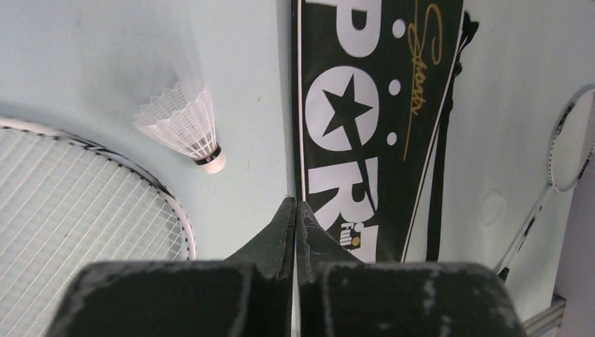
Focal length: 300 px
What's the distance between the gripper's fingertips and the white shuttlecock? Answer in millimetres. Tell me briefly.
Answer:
The gap is 140 mm.
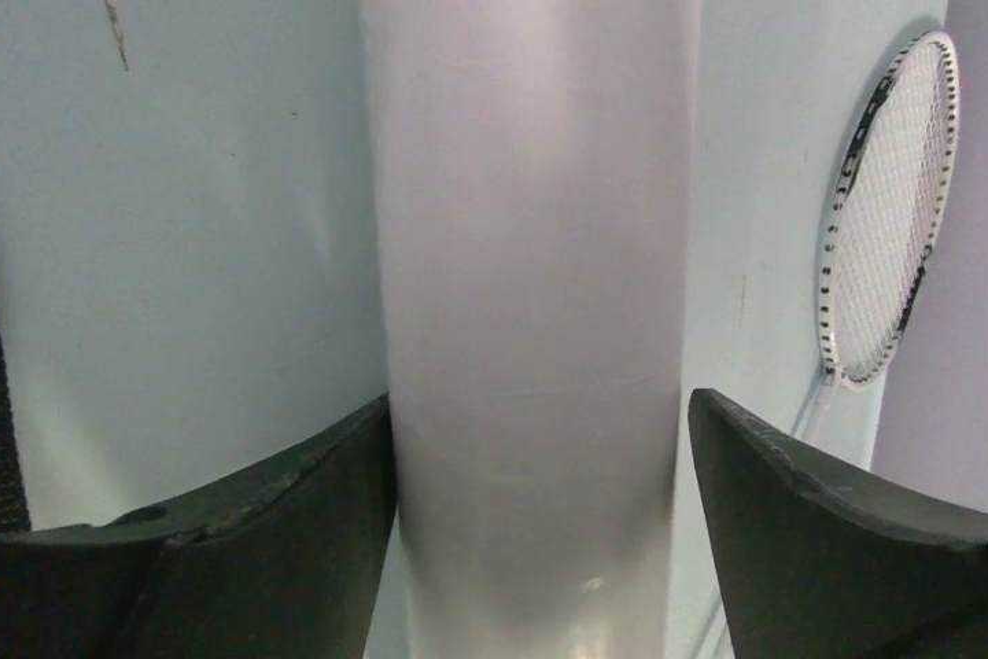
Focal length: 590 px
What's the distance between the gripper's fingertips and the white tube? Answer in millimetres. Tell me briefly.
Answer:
The gap is 75 mm.
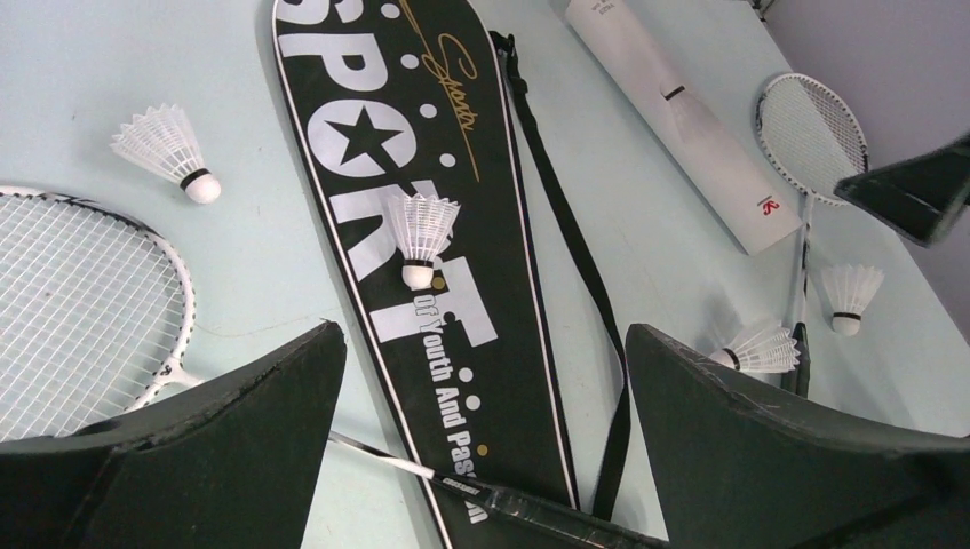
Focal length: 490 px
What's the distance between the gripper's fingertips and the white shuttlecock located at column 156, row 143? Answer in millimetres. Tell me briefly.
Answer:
The gap is 379 mm.
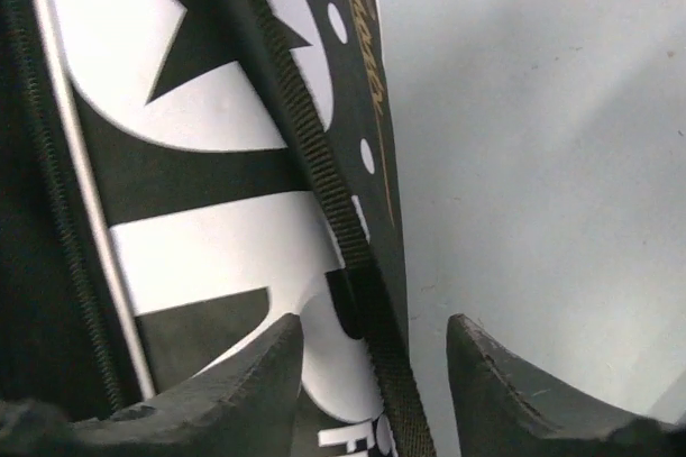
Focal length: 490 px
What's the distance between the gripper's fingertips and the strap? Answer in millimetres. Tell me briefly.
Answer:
The gap is 89 mm.
